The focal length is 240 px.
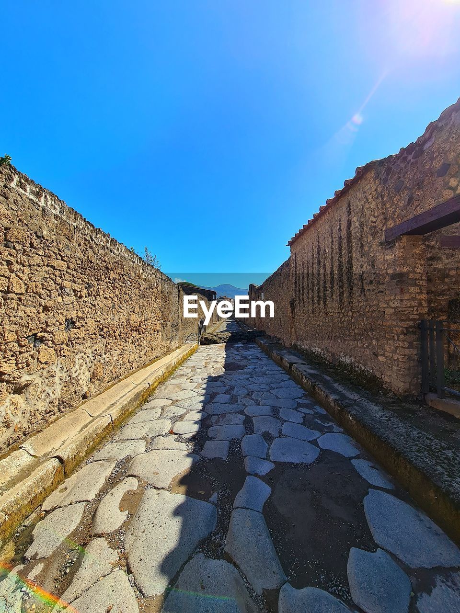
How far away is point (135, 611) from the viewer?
3.54 feet

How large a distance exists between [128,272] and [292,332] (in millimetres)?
5383

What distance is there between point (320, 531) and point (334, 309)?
3813 millimetres

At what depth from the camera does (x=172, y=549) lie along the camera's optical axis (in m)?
1.38

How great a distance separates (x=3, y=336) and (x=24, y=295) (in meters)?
0.39

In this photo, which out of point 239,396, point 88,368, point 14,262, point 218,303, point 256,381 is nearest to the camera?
point 14,262

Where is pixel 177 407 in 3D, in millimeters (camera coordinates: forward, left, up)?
(3490, 772, -1478)

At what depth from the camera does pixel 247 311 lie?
21.9 meters

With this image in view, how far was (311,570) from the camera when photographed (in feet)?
4.10

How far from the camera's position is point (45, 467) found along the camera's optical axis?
1.83m

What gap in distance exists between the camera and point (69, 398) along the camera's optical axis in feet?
8.68

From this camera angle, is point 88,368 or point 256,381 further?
point 256,381

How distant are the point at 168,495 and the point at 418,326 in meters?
3.18

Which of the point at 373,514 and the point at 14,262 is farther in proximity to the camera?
the point at 14,262

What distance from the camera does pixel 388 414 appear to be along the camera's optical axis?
8.25 ft

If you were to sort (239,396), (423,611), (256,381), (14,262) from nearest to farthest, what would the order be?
(423,611) < (14,262) < (239,396) < (256,381)

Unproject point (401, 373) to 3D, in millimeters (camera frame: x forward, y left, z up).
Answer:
(2871, -2055, -808)

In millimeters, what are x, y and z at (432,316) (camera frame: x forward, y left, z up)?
(3336, -2829, -137)

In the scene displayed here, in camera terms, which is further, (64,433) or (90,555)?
(64,433)

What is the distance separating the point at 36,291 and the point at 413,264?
411cm

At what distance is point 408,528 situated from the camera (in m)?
1.48

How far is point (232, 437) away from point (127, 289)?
120 inches

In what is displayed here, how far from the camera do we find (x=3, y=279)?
6.23 feet
